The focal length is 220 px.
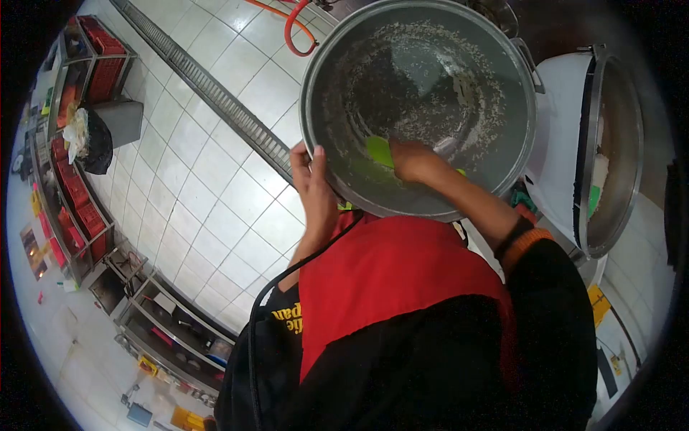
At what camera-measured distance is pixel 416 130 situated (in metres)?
0.51

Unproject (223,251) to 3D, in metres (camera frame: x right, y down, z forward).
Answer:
(-0.957, 0.286, 1.534)

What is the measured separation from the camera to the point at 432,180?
0.29 meters

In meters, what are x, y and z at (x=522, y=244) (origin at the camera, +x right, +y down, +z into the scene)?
(0.217, 0.035, 0.203)

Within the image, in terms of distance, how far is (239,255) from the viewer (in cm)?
153.1

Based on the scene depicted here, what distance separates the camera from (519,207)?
553 mm

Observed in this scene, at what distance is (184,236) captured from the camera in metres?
1.48

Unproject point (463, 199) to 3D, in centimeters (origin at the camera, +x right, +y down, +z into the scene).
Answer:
(16.2, -2.1, 27.0)

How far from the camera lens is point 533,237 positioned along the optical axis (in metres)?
0.20

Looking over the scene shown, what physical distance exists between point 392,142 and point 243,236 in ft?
4.50

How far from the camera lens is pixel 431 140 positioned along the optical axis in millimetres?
514

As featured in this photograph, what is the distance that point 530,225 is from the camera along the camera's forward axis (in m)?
0.23

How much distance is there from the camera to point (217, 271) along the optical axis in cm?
161.6

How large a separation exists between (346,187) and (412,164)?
10.6 cm

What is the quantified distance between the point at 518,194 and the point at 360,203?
1.870 feet
